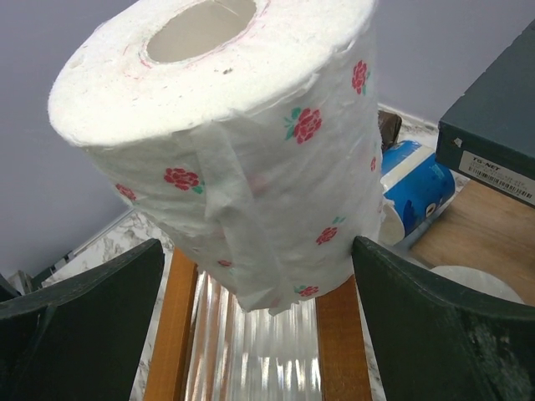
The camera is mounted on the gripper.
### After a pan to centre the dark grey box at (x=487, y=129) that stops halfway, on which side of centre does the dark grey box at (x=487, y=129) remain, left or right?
right

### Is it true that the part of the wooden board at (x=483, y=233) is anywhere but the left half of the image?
yes

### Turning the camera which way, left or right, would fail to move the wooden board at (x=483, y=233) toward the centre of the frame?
left

